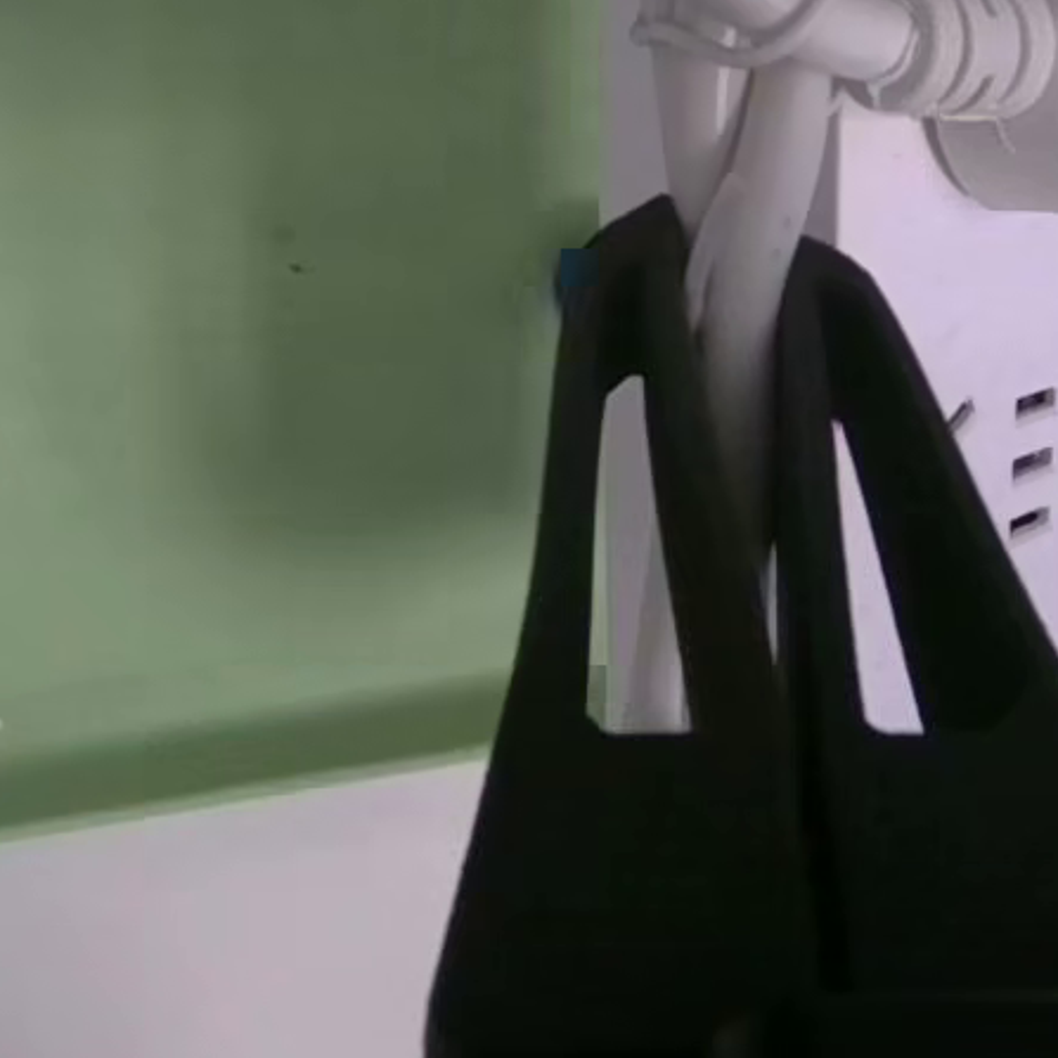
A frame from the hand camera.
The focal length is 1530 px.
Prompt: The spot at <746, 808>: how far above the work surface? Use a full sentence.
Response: Relative to the work surface, the height of the spot at <746, 808> is 5.9 inches.

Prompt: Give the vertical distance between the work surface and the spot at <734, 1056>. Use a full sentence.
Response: Measured up from the work surface, the spot at <734, 1056> is at 6.5 inches.

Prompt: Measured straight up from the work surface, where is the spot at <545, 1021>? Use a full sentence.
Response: Measured up from the work surface, the spot at <545, 1021> is at 6.3 inches.

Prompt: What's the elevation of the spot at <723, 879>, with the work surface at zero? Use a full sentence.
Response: Relative to the work surface, the height of the spot at <723, 879> is 6.1 inches.

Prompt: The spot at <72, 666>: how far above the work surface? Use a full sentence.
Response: The spot at <72, 666> is 0.0 inches above the work surface.

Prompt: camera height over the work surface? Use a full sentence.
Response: The lens's height over the work surface is 8.9 inches.

